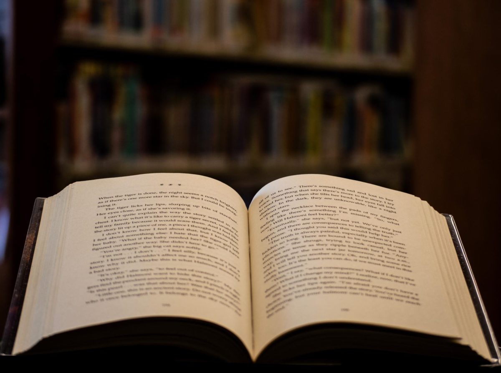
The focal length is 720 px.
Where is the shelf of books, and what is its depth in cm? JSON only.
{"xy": [226, 124], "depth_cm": 176.6}
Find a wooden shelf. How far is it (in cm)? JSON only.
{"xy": [243, 55], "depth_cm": 175.9}
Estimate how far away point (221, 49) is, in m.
1.733
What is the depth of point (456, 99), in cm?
193.2
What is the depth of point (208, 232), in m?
0.915
